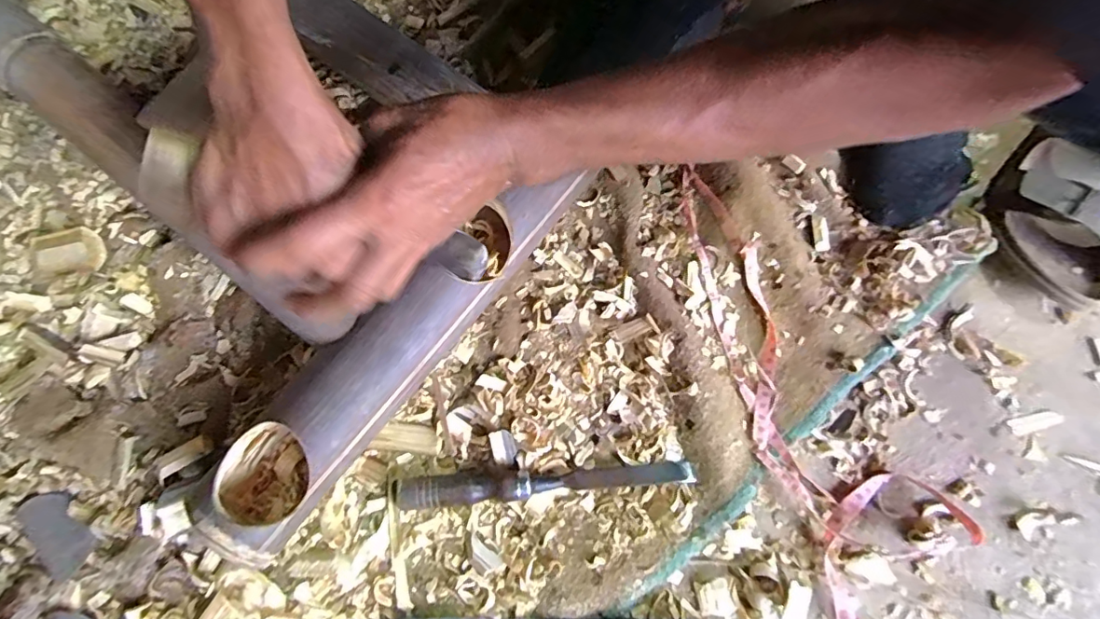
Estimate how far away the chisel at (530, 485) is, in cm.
43.3
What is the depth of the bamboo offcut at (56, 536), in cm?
43.4
